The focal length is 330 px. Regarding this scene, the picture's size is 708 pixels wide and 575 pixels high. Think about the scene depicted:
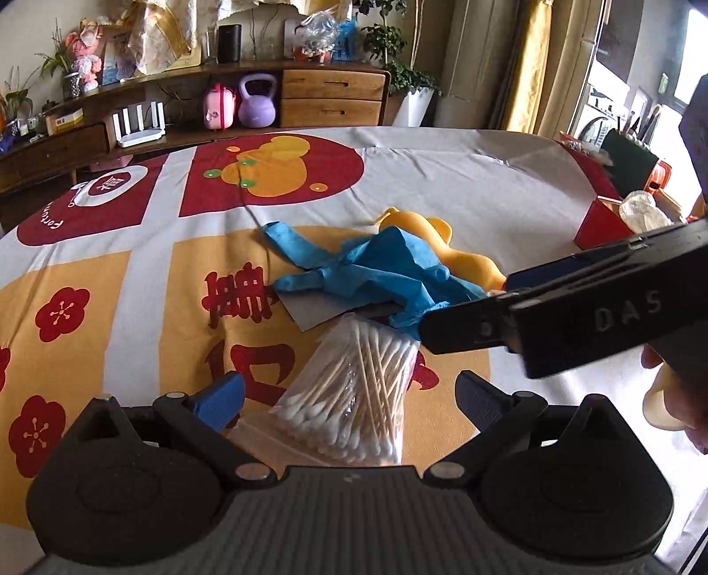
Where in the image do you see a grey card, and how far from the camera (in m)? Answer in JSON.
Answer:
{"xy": [309, 312], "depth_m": 0.201}

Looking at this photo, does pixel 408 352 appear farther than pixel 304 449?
Yes

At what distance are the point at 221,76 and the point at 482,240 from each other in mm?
1493

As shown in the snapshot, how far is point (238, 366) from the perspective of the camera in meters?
0.165

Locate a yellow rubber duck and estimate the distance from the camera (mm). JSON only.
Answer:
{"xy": [460, 256], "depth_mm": 228}

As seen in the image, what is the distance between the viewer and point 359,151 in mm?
406

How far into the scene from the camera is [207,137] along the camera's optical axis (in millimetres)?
1272

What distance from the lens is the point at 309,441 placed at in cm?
13.4

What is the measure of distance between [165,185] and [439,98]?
1726 mm

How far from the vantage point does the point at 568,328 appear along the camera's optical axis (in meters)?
0.069

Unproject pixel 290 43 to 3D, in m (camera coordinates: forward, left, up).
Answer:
(1.286, 0.298, 1.248)

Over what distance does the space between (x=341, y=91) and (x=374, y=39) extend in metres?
0.394

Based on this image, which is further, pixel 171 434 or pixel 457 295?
pixel 457 295

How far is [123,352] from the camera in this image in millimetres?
163

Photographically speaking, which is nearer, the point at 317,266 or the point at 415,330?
the point at 415,330

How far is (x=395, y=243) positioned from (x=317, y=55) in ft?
4.955

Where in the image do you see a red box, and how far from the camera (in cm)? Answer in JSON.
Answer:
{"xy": [597, 220], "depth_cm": 28.8}

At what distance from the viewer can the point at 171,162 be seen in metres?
0.345

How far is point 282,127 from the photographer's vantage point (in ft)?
4.460

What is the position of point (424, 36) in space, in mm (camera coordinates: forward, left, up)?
(1324, -389, 1355)
